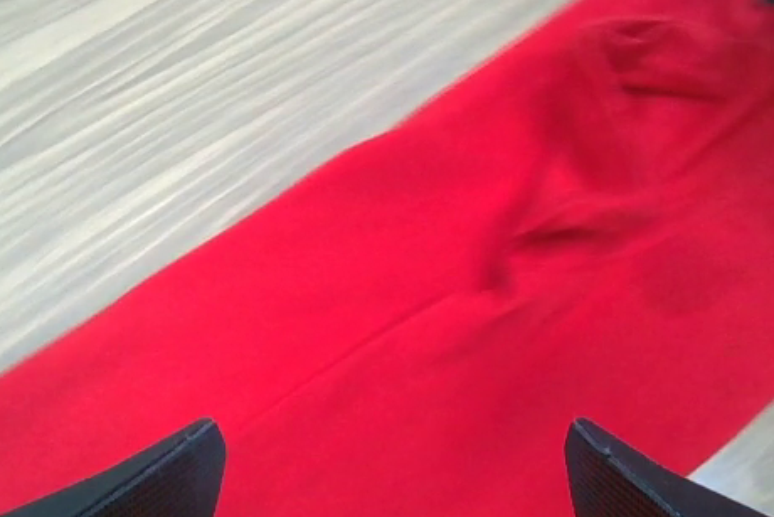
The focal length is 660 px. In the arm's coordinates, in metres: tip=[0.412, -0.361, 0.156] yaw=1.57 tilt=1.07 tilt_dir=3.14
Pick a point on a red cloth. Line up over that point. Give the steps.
Red cloth: pixel (685, 187)
Where the gripper would land: (402, 457)
Error right in the image ≈ 0.125 m
Error up in the image ≈ 0.116 m
Image right, in the arm's axes = (cos(yaw), sin(yaw)) = (cos(1.57), sin(1.57)) = (0.001, 1.000)
Image up, in the arm's axes = (-sin(yaw), cos(yaw)) = (-1.000, 0.001)
Move = error right · image right + error up · image up = 0.125 · (0.001, 1.000) + 0.116 · (-1.000, 0.001) = (-0.116, 0.125) m
New position = tip + move = (0.412, -0.361) + (-0.116, 0.125) = (0.296, -0.236) m
Distance to move = √((-0.116)² + 0.125²) = 0.171 m
Already lined up (within 0.02 m)? 0.171 ≥ 0.02, so no
